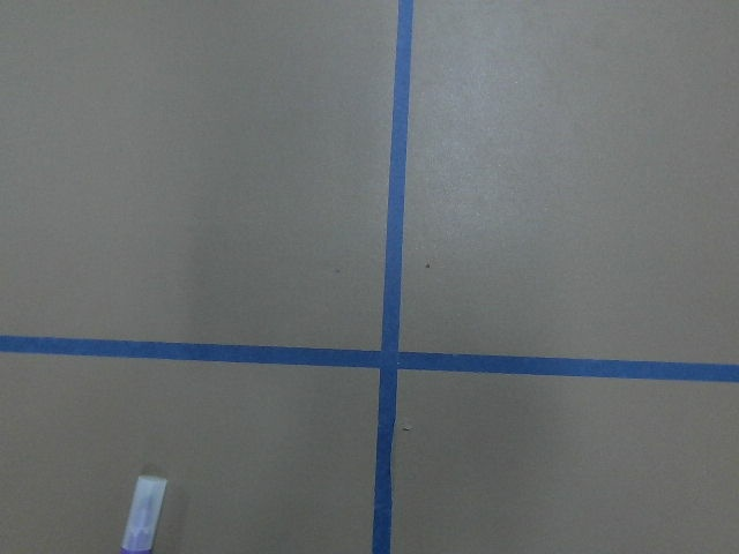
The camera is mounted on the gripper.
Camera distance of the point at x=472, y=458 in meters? approximately 0.297 metres
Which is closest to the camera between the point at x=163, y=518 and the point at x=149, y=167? the point at x=163, y=518
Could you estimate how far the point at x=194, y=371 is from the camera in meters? approximately 0.314 metres
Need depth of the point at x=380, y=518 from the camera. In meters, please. approximately 0.292 metres
